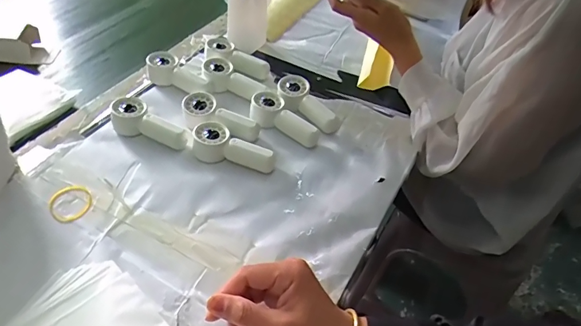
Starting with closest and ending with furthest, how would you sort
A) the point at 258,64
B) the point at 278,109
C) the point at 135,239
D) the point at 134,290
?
the point at 134,290 → the point at 135,239 → the point at 278,109 → the point at 258,64

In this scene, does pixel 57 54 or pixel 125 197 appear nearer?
pixel 125 197

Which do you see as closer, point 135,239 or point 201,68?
point 135,239

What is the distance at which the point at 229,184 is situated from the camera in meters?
0.531

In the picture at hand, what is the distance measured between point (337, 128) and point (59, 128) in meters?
0.389

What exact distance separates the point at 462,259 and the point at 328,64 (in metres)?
0.430

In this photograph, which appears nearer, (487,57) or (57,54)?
(487,57)

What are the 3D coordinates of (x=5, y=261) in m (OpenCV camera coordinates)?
(-0.294, 0.101, 0.437)

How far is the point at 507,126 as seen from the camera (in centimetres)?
48.9

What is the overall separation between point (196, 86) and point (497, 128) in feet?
1.357

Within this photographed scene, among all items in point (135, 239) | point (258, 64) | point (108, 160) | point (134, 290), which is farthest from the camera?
point (258, 64)

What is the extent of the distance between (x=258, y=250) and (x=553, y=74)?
361 mm

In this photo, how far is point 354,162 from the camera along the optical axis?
571mm

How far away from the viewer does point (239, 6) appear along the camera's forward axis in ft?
2.278

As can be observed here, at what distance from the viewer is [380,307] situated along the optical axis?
42.57 inches

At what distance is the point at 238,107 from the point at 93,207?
0.847ft

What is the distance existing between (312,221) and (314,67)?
1.073ft

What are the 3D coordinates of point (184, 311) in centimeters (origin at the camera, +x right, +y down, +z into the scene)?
(-10.4, 14.6, 41.7)

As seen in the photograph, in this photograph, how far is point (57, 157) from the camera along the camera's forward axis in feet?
1.771

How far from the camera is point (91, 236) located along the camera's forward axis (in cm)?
46.9

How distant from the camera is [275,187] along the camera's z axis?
53.9cm

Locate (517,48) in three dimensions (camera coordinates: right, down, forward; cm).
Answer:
(24.0, -12.1, 44.8)

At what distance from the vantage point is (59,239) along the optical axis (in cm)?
46.2
